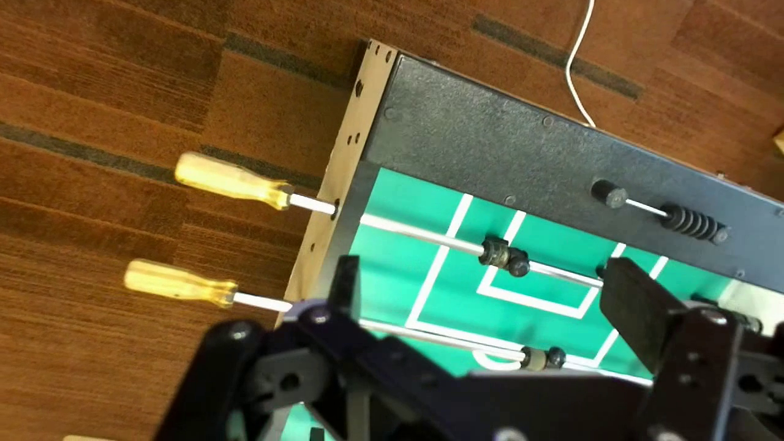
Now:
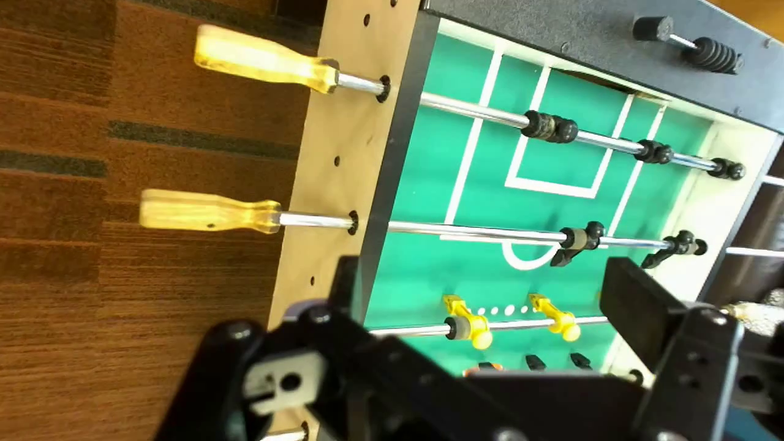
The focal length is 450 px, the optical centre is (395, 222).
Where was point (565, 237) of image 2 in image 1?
[523, 356]
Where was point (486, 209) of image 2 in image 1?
[456, 309]
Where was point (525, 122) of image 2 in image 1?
[481, 252]
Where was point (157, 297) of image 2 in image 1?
hidden
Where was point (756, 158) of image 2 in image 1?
[775, 319]
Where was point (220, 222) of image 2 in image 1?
[184, 294]
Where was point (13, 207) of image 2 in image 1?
[120, 200]
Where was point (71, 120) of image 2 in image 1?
[173, 140]
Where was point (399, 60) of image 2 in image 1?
[344, 192]
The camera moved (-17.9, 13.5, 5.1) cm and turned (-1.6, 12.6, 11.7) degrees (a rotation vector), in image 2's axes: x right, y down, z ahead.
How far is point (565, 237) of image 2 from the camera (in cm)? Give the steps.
Match in image 1: (523, 356)
Lens distortion: small
Without the rotation = (523, 356) rotated by (1.6, -12.6, -11.7) degrees = (443, 320)
Disparity in x = 443 - 565 = -122 px
Pixels from centre = 443 - 395 = 48 px
Depth = (focal length × move right - pixels from centre × move ahead) / disparity = (450 × (-17.9) - 48 × 5.1) / (-122) = (-8055 - 244.8) / (-122) = -8299.8 / (-122) = 68.0 cm
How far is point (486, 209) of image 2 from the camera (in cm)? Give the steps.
Match in image 1: (456, 309)
Lens distortion: small
Without the rotation = (456, 309) rotated by (1.6, -12.6, -11.7) degrees = (372, 291)
Disparity in x = 372 - 486 = -114 px
Pixels from centre = 372 - 395 = -23 px
Depth = (focal length × move right - pixels from centre × move ahead) / disparity = (450 × (-17.9) - (-23) × 5.1) / (-114) = (-8055 - (-117.3)) / (-114) = -7937.7 / (-114) = 69.6 cm
